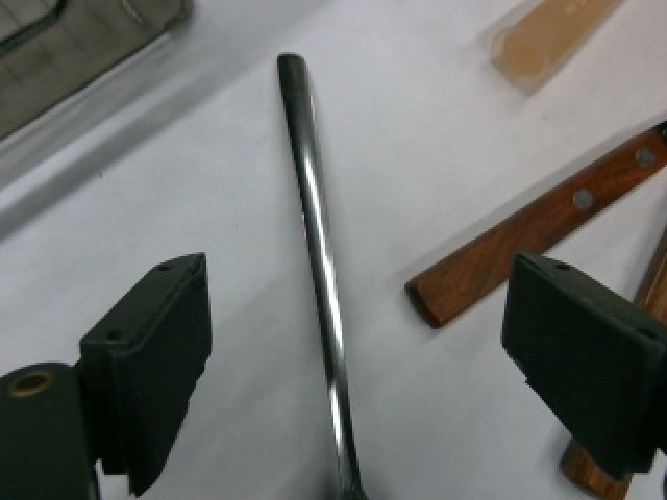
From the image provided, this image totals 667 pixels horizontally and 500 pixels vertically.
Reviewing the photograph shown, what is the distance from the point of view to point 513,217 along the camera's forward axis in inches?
5.52

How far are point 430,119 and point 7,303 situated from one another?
141 millimetres

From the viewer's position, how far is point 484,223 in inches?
5.79

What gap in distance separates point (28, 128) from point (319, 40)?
0.096m

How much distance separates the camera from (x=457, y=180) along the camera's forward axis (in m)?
0.148

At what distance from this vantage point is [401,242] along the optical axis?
0.470ft

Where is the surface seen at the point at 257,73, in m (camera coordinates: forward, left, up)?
(0.146, 0.025, 0.057)

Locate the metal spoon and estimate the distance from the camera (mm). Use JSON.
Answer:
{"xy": [319, 271], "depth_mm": 138}

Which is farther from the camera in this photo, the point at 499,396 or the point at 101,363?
the point at 499,396

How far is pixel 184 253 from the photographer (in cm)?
13.5

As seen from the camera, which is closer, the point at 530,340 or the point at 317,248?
the point at 530,340

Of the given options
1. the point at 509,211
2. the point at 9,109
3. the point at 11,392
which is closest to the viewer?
the point at 11,392

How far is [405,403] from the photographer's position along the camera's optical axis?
0.445 ft

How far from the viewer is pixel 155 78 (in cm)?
14.2

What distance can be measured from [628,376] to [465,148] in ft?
0.319

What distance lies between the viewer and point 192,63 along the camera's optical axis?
0.144 metres

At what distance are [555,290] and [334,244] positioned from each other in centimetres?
7.1

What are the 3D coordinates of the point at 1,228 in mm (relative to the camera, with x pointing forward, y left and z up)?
(130, 98, 6)
